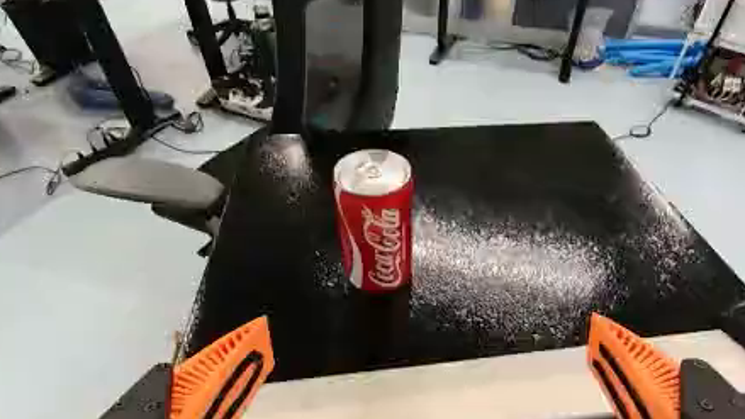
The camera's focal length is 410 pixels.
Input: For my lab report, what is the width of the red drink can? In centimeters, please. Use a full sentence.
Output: Side to side, the width of the red drink can is about 5.3 cm.
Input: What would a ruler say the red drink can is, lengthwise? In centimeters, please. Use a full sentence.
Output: Based on the photo, the length of the red drink can is estimated at 11.8 cm.
